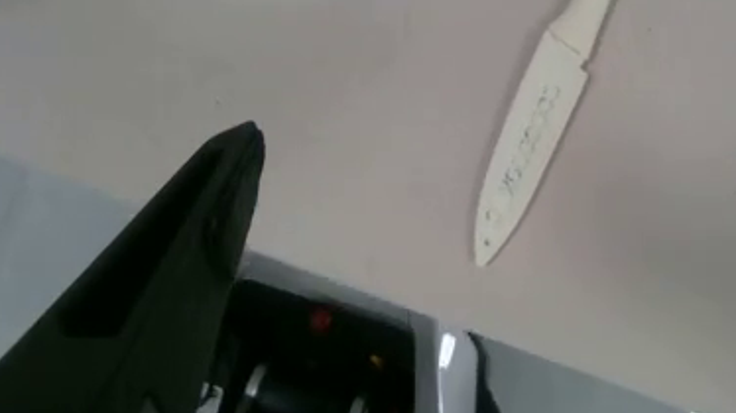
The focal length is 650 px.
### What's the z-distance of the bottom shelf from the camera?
not in this picture

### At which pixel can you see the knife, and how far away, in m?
[559, 61], 0.282 m

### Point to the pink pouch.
no pink pouch in view

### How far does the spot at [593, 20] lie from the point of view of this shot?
about 0.277 m

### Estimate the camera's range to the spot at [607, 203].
about 0.289 m

